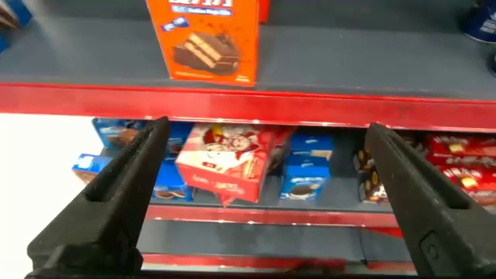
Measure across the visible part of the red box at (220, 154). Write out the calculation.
Actual span ≈ 15.4 cm
Edges: (184, 146), (266, 166)
Apparent span = √((266 - 184)² + (166 - 146)²) = 84 px
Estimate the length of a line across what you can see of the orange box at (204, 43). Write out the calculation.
Actual span ≈ 9.9 cm
Edges: (160, 43), (256, 43)
Apparent span = 256 - 160 = 96 px
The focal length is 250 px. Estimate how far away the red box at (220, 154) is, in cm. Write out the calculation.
Depth = focal length × actual span / apparent span = 250 × 15.4 / 84 = 45.8 cm
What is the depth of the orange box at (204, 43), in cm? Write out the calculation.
Depth = focal length × actual span / apparent span = 250 × 9.9 / 96 = 25.8 cm
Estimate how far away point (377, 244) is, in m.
0.934
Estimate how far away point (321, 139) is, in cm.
57.8
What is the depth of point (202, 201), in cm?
62.9
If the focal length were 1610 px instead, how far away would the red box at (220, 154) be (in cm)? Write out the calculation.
Depth = focal length × actual span / apparent span = 1610 × 15.4 / 84 = 295.2 cm
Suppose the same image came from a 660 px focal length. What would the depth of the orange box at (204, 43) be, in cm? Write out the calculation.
Depth = focal length × actual span / apparent span = 660 × 9.9 / 96 = 68.1 cm
